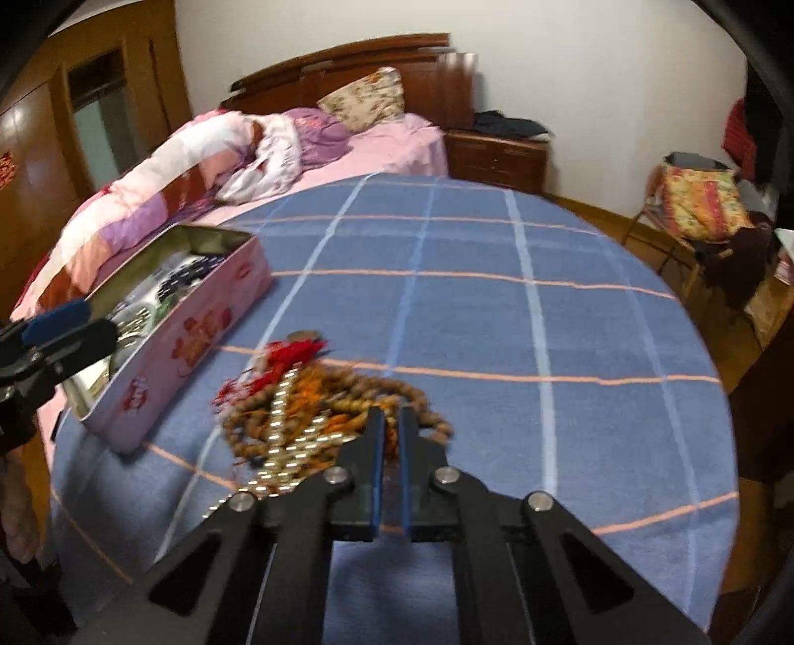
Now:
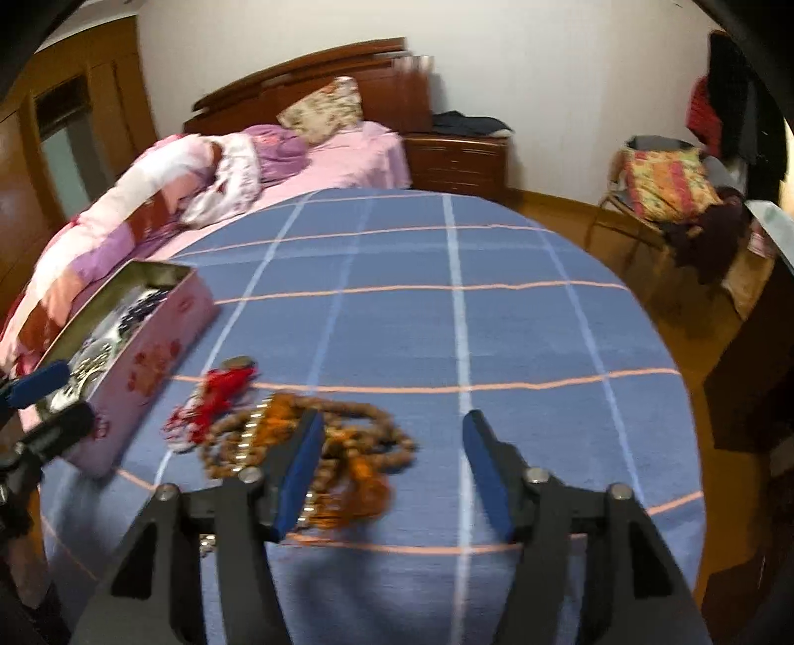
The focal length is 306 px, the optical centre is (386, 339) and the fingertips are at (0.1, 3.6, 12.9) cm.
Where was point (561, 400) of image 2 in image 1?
[628, 396]
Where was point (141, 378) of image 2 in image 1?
[188, 346]
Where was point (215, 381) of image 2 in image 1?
[278, 354]
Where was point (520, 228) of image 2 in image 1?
[582, 232]
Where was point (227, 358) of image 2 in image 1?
[291, 331]
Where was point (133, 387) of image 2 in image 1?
[178, 355]
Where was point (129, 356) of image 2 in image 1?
[177, 320]
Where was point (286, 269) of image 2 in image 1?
[349, 246]
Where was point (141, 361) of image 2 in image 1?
[190, 327]
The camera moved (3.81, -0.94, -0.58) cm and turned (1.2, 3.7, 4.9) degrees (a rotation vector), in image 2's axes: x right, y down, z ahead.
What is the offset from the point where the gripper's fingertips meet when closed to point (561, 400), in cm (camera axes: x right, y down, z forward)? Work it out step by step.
Same point in image 1: (628, 396)
Lens distortion: too large to triangulate
Estimated depth ≈ 15.2 cm
Right of the camera ≈ 10.0 cm
Down from the camera ≈ 3.5 cm
From the fingertips = (right, down, depth) - fingertips = (10.0, 3.5, 15.2) - (0.1, 3.6, 12.9) = (9.9, -0.1, 2.3) cm
Would closing now pinch that exact spot? no
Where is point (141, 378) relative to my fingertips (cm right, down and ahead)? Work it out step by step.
Same point in image 1: (188, 346)
Lens distortion: too large to triangulate
Estimated depth ≈ 17.7 cm
Right of the camera ≈ -18.8 cm
Down from the camera ≈ 3.0 cm
From the fingertips = (right, down, depth) - fingertips = (-18.8, 3.0, 17.7) - (0.1, 3.6, 12.9) = (-18.9, -0.6, 4.8) cm
Would closing now pinch that exact spot? no
